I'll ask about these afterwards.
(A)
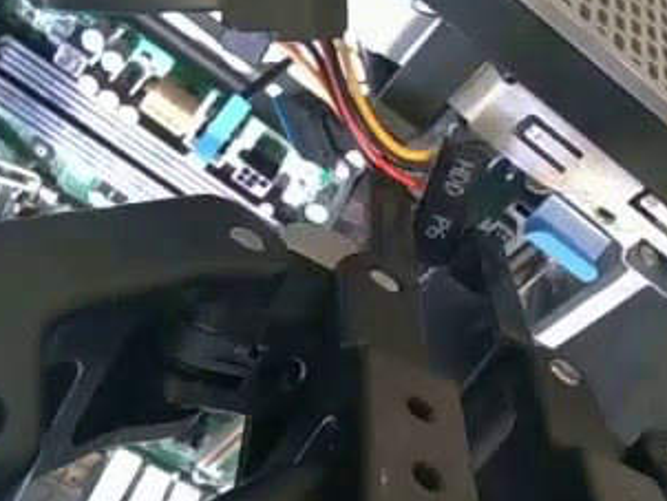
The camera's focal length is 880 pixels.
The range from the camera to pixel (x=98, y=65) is 340 millimetres.
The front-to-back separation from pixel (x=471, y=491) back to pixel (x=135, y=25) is 255 millimetres.
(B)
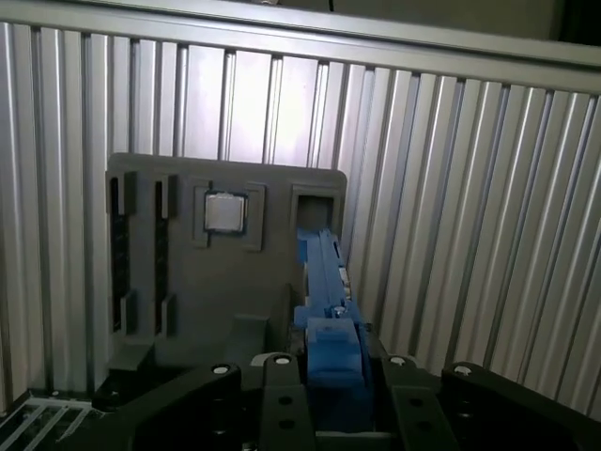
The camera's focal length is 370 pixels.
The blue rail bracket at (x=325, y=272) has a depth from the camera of 206 millimetres.
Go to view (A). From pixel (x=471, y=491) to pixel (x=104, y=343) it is 44 millimetres.
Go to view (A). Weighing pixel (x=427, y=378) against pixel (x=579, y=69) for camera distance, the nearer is pixel (x=427, y=378).
